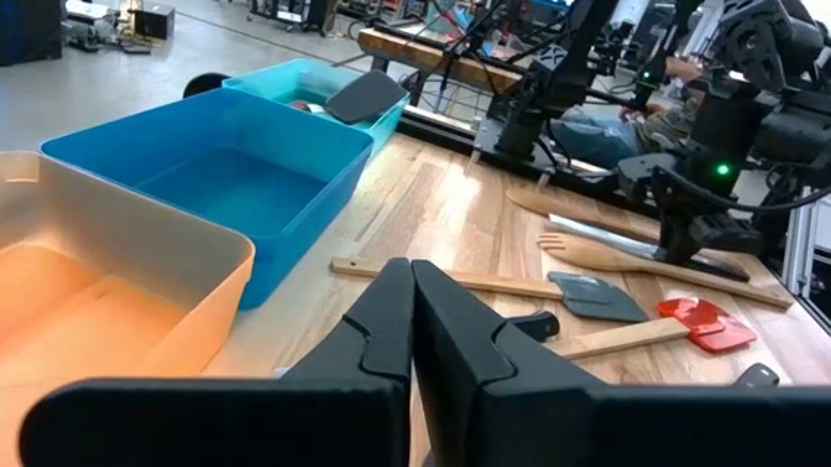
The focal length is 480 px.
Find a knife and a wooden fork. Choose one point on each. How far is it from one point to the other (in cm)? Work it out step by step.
Knife: pixel (631, 246), depth ≈ 57.0 cm
Wooden fork: pixel (585, 253), depth ≈ 52.9 cm
Gap in the image plane ≈ 7.5 cm
Depth gap = 57.0 - 52.9 = 4.1 cm
Distance = √(gap in the image plane² + depth gap²) = √(7.5² + 4.1²) = 8.5 cm
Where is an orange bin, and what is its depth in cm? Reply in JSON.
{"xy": [68, 283], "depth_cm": 30.7}
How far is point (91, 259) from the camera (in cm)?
31.8
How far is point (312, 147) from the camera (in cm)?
52.1
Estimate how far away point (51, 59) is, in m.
3.19
